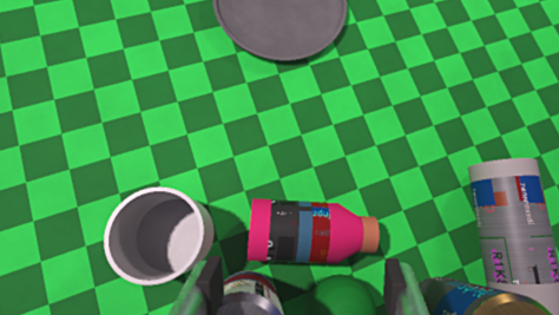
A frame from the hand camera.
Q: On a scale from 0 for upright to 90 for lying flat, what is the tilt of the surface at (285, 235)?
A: 80 degrees
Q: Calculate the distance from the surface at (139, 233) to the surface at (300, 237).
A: 5.4 inches
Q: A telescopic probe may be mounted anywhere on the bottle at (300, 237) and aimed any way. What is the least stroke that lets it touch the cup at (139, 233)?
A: 1.2 inches
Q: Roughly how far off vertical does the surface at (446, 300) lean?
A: 0 degrees
